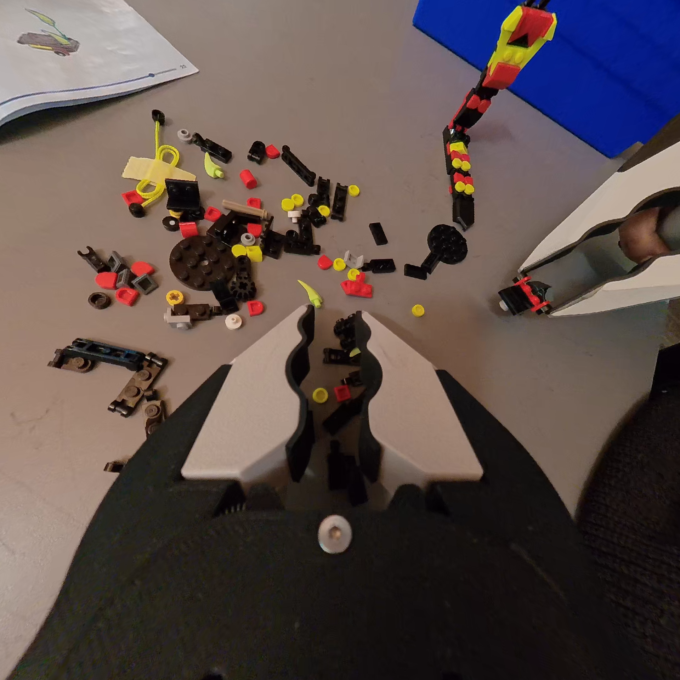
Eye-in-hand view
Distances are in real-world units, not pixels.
The point at x=162, y=205 lies at a distance from the point at x=20, y=588 of about 17.3 cm.
Going straight from the point at x=606, y=107 to the point at x=572, y=168 covers 6.3 cm.
Looking through the camera, the point at x=214, y=194 is about 16.9 cm away.
